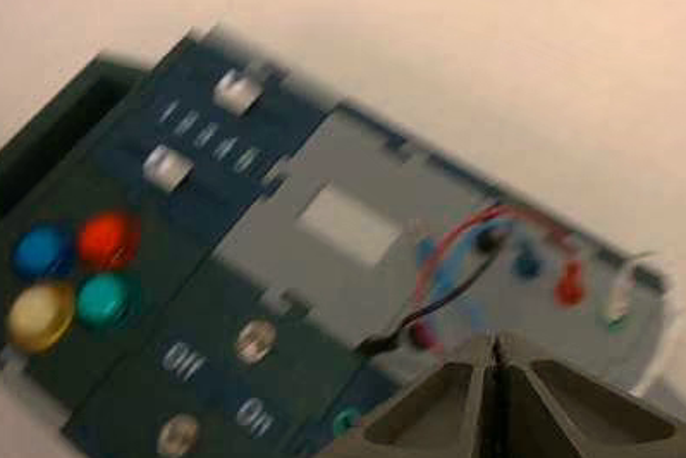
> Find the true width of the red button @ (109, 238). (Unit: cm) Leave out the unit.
2.9
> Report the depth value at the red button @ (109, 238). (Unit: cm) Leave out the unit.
36.3
